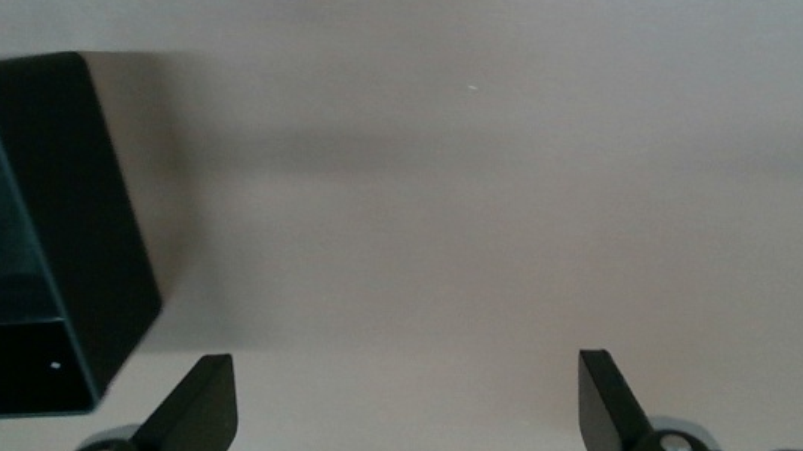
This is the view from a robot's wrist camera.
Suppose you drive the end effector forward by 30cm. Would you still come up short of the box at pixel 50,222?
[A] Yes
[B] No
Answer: [B]
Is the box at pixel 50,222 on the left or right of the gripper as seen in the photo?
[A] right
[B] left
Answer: [B]
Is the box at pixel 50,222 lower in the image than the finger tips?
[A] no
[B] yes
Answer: [A]
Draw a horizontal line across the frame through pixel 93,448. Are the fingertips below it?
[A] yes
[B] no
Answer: [B]
